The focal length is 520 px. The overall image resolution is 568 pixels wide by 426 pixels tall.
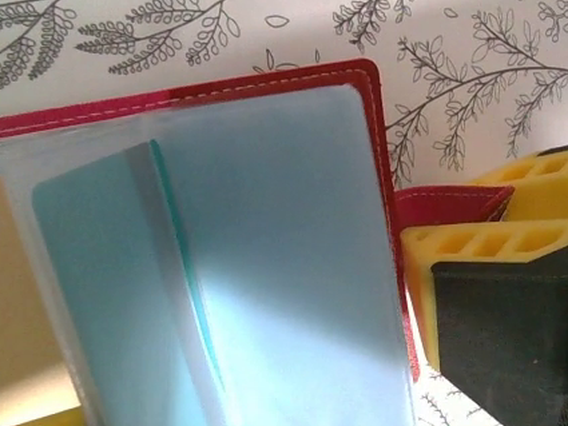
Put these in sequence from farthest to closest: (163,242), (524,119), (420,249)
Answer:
(524,119)
(420,249)
(163,242)

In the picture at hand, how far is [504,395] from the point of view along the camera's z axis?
123mm

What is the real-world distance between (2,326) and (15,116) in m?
0.045

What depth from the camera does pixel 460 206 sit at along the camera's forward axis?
149 millimetres

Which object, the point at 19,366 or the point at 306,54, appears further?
the point at 306,54

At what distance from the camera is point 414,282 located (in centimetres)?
13.4

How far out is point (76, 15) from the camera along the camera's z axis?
0.121 metres

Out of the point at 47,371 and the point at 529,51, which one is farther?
the point at 529,51

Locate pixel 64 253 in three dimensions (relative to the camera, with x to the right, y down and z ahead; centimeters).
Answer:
(-3.1, 0.6, 7.6)

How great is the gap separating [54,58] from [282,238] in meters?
0.064

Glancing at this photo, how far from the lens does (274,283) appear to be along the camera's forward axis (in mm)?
113

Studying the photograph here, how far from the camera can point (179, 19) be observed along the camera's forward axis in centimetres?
13.0

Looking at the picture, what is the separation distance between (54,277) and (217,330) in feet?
0.174

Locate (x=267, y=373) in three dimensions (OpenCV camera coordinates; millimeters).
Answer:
(-4, 38, 122)

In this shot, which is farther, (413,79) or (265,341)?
(413,79)

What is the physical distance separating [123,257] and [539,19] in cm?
16.8

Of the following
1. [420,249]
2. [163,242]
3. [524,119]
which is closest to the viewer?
[163,242]

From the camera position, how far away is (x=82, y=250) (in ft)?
0.263

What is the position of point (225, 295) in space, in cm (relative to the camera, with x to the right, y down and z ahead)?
(-1.3, 1.9, 11.7)

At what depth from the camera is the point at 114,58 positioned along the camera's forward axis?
0.125 m

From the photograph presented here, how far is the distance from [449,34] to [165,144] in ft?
0.344

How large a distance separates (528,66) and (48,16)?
15.3cm

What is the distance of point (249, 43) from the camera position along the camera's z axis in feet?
0.453
